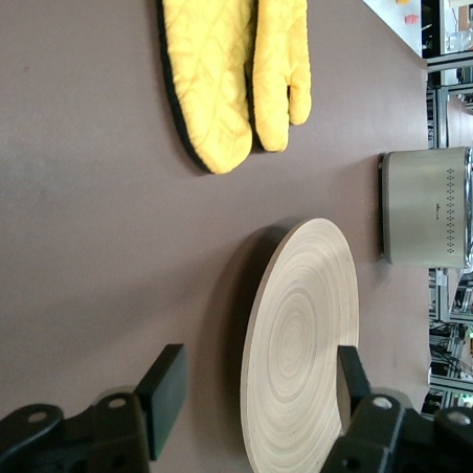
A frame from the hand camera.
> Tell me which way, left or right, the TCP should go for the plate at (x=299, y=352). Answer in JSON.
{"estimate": "right"}
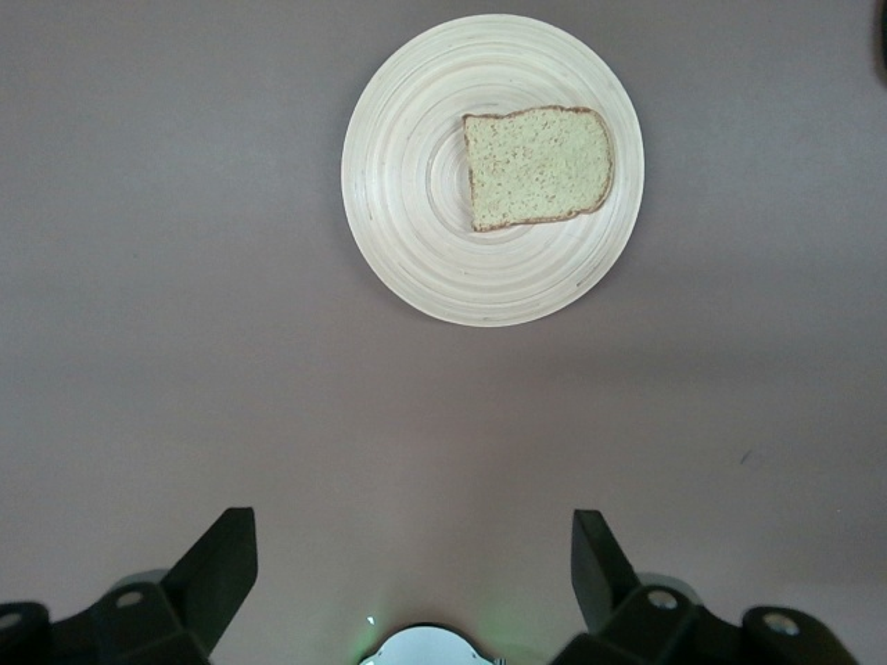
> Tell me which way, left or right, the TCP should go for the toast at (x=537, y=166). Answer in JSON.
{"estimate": "right"}
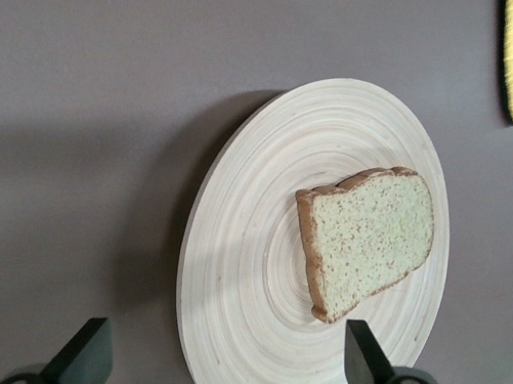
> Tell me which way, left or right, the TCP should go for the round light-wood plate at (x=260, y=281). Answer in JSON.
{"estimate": "right"}
